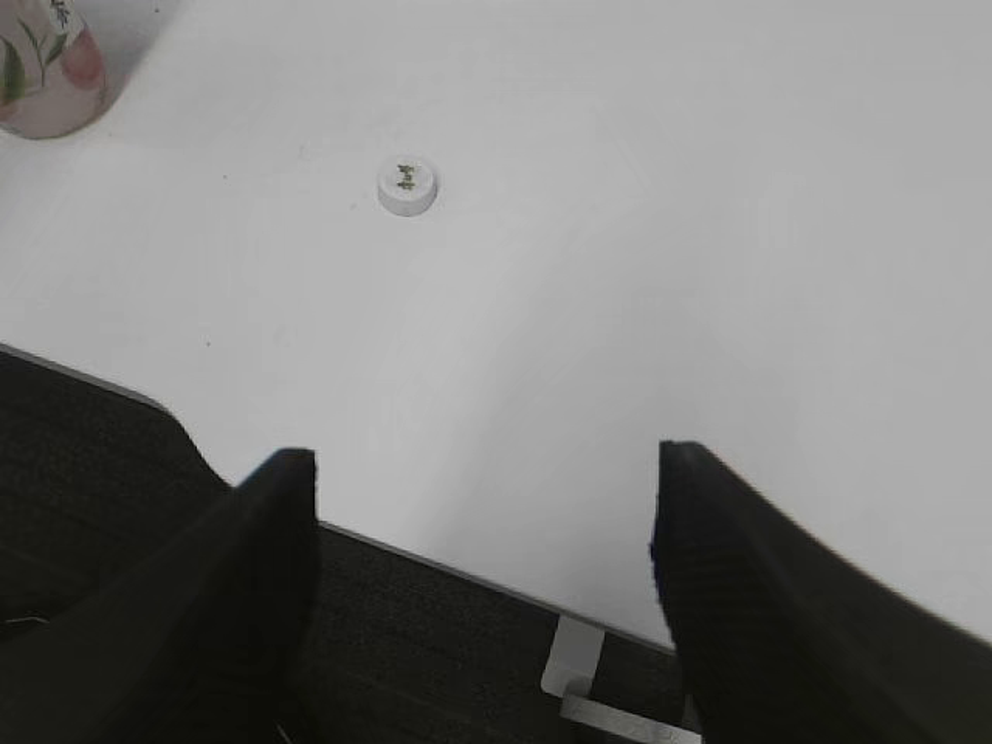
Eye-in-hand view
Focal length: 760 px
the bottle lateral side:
left
